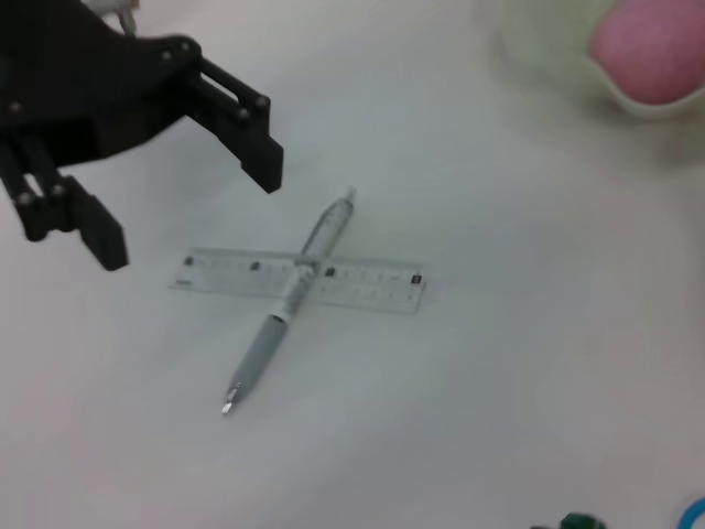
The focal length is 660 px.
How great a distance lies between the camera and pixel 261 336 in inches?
13.73

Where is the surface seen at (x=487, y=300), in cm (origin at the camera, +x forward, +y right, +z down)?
(33.9, 6.5, 1.7)

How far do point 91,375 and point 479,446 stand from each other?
21.5 cm

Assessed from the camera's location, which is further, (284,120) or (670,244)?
(284,120)

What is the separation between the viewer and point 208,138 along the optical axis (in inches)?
18.30

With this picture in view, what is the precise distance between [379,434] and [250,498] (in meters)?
0.066

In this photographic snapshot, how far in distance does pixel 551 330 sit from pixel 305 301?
5.12 inches

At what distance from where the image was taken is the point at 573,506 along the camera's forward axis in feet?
0.904

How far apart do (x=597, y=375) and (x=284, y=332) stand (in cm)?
15.7

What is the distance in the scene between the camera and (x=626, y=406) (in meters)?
0.293

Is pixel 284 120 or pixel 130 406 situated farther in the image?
pixel 284 120

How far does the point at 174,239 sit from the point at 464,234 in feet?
0.589

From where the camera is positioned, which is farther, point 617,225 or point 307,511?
point 617,225

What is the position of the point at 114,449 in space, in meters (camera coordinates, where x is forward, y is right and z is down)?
(0.341, -0.125, 0.093)

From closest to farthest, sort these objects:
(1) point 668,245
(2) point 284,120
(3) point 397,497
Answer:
(3) point 397,497
(1) point 668,245
(2) point 284,120

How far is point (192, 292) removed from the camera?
388 mm

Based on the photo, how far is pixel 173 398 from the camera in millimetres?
350

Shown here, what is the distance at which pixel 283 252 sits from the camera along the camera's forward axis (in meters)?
0.389

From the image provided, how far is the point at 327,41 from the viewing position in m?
0.496

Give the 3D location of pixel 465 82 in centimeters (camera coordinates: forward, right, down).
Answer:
(43.6, 6.8, -12.0)

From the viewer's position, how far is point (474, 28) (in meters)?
0.464

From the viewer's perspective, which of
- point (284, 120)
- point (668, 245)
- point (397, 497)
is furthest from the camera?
point (284, 120)

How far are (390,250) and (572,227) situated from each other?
0.097 m
